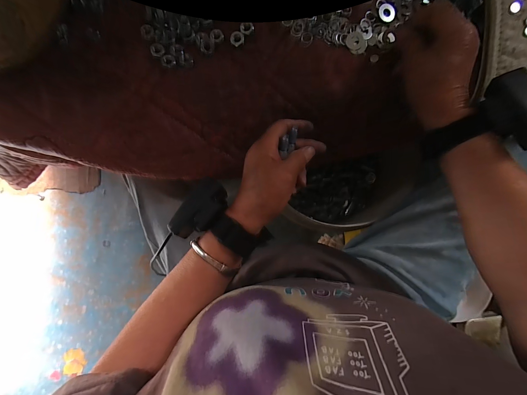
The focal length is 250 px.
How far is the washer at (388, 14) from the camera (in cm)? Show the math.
Edge pixels: (386, 3), (386, 22)
Actual span ~ 2.4 cm
Span in the image = 22 - 3 = 19 px
Distance from the camera = focal length * actual span / span in the image = 250 * 2.4 / 19 = 31.6 cm
